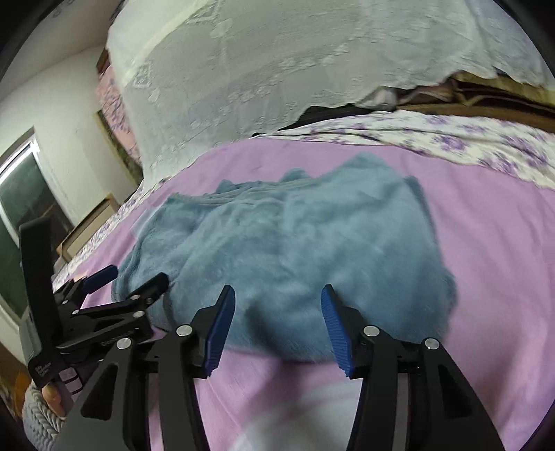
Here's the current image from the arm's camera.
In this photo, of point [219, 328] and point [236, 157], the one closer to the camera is point [219, 328].
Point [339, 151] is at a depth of 34.0 centimetres.
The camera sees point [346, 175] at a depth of 20.9 centimetres.
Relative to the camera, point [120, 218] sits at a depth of 80.4 centimetres.
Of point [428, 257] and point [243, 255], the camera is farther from point [243, 255].
